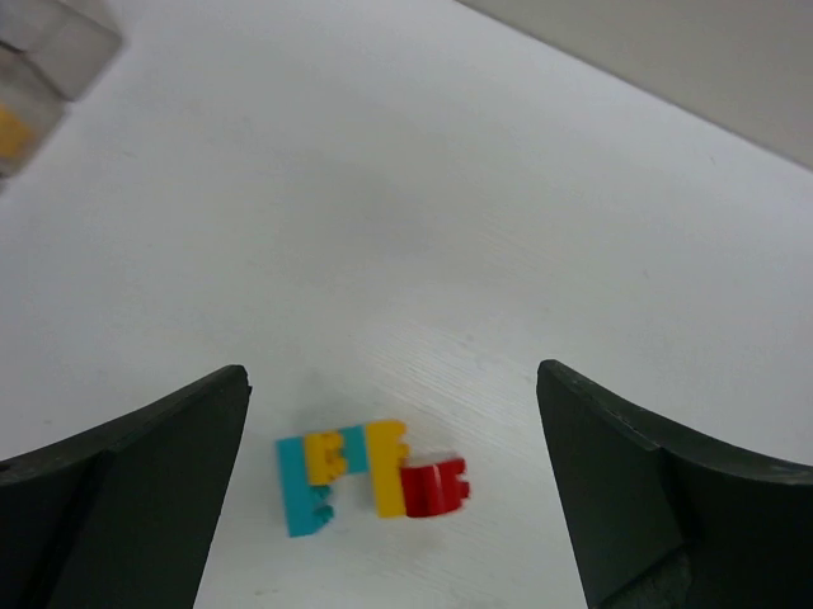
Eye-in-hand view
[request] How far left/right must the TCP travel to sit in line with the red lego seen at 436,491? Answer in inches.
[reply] 0.9 in right
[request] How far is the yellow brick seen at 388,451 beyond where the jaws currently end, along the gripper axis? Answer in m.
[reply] 0.063 m
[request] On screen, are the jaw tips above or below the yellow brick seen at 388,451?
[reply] above
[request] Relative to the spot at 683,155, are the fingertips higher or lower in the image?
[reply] lower
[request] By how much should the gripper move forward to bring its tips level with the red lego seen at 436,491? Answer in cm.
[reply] 3.5 cm
